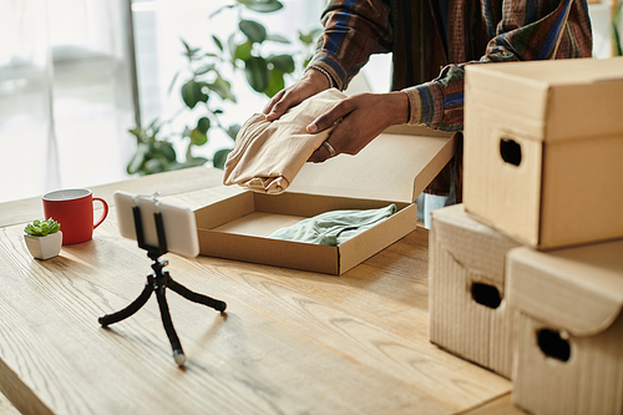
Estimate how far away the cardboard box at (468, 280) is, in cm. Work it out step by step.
Endpoints: (462, 205), (451, 352)
True size ≈ 17.4 cm
Apparent size = √((462 - 451)² + (352 - 205)²) = 147 px
Focal length ≈ 590 px
Distance from the camera = focal length × true size / apparent size = 590 × 17.4 / 147 = 69.8 cm
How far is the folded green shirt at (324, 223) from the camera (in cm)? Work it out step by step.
Endpoints: (274, 231), (390, 216)
True size ≈ 22.6 cm
Apparent size = √((390 - 274)² + (231 - 216)²) = 117 px
Distance from the camera = focal length × true size / apparent size = 590 × 22.6 / 117 = 114.0 cm
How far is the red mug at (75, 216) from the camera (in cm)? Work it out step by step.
Endpoints: (43, 211), (108, 211)
True size ≈ 12.6 cm
Apparent size = 108 - 43 = 65 px
Distance from the camera = focal length × true size / apparent size = 590 × 12.6 / 65 = 114.4 cm
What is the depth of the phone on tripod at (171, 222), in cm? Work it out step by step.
Endpoints: (116, 211), (197, 235)
True size ≈ 10.7 cm
Apparent size = √((197 - 116)² + (235 - 211)²) = 84 px
Distance from the camera = focal length × true size / apparent size = 590 × 10.7 / 84 = 75.2 cm
